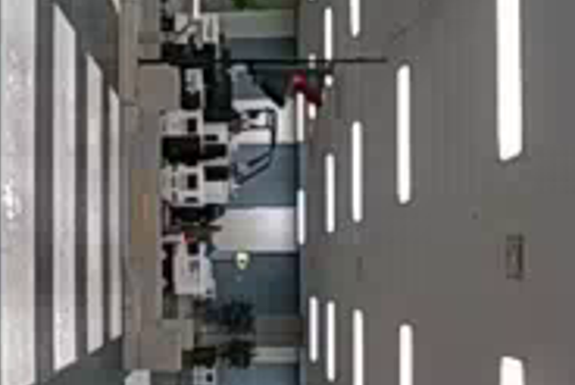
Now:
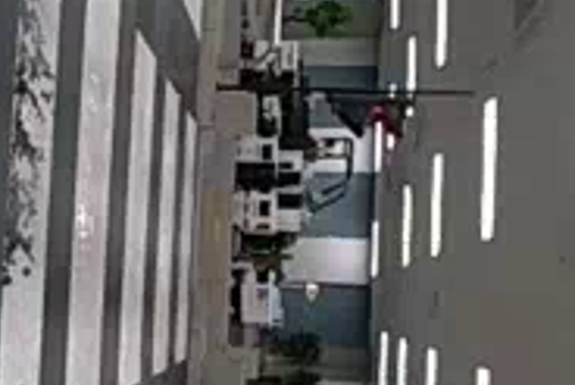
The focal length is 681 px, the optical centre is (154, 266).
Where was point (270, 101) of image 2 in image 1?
[192, 74]
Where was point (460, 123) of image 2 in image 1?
[376, 91]
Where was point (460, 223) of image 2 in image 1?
[379, 188]
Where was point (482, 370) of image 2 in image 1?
[405, 328]
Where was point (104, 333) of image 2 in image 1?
[37, 312]
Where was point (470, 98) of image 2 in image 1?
[384, 66]
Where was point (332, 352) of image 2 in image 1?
[264, 319]
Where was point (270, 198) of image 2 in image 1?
[197, 171]
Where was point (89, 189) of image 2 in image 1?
[13, 168]
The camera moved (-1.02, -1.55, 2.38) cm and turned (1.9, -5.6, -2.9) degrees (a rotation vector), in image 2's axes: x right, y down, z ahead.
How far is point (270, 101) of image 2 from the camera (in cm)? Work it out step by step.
In image 1: (192, 74)
Lens distortion: small
With the camera's turn undone = (192, 74) rotated by (-1.9, 5.6, 2.9) degrees = (268, 100)
Shift in x = 268 - 270 = -2 px, too small to triangulate
Estimated depth ≈ 890.2 cm
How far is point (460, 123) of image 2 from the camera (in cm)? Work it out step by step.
In image 1: (376, 91)
Lens distortion: small
With the camera's turn undone = (376, 91) rotated by (-1.9, 5.6, 2.9) degrees = (459, 122)
Shift in x = 459 - 460 = -1 px, too small to triangulate
Estimated depth ≈ 723.6 cm
